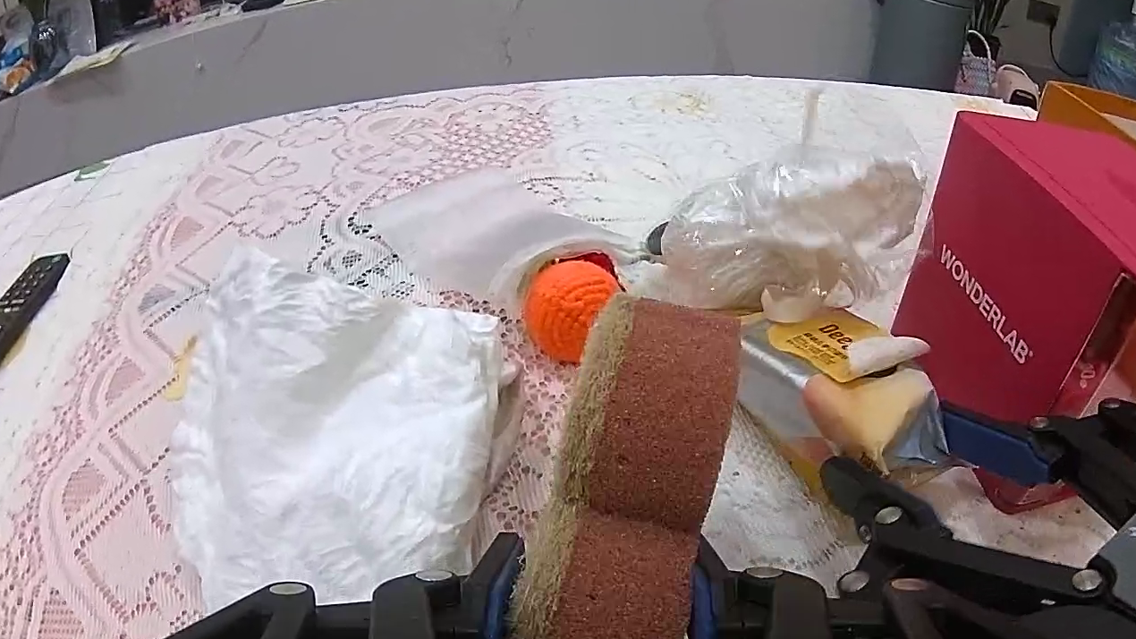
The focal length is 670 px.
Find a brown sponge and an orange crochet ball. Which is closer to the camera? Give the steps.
Brown sponge: pixel (601, 595), depth ≈ 11.3 cm
Orange crochet ball: pixel (566, 296), depth ≈ 26.5 cm
Depths: 11.3 < 26.5
Closer to the camera: brown sponge
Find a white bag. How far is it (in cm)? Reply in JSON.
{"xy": [333, 438], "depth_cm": 18.2}
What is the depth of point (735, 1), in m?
1.474
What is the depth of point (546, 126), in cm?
45.1
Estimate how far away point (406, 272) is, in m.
0.324
